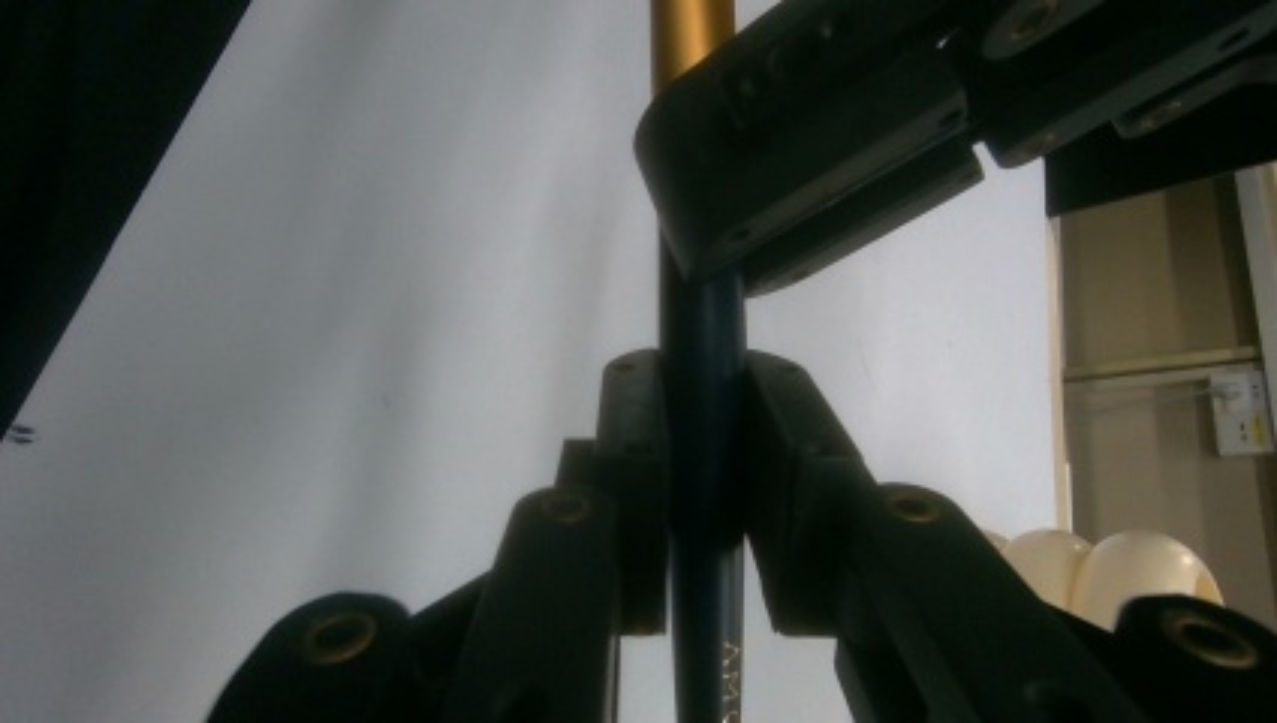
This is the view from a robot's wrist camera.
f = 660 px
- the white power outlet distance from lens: 127 cm
